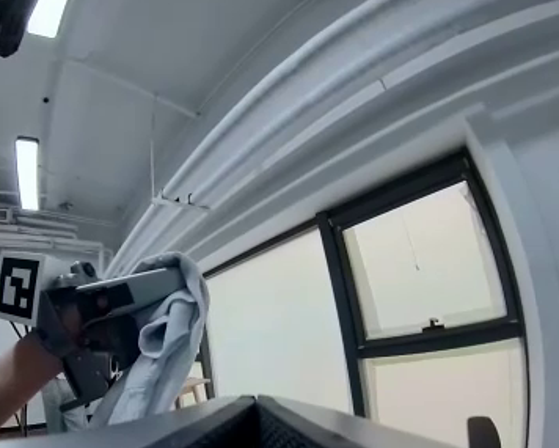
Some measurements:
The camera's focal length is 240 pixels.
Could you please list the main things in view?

In view are a gripper with a black-and-white marker, a person's arm, a light blue cloth, dark-framed windows, pipes and ceiling lights.

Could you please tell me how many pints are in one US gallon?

There are 8 US pints in one US gallon.

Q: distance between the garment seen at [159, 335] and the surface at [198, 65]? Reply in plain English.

The distance is about 2.391 m.

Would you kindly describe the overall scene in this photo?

The photo shows an indoor room with white walls, a pale ceiling with lights, and pipes running along the upper part. On the left, a hand-held gripper with a black-and-white marker is holding up a light blue cloth, with a person's arm visible beside it. Large dark-framed windows with pale coverings fill much of the right side.

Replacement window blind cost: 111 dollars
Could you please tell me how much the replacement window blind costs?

The replacement window blind costs 111 dollars.

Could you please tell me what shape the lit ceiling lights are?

The lit ceiling lights are long, narrow rectangles.

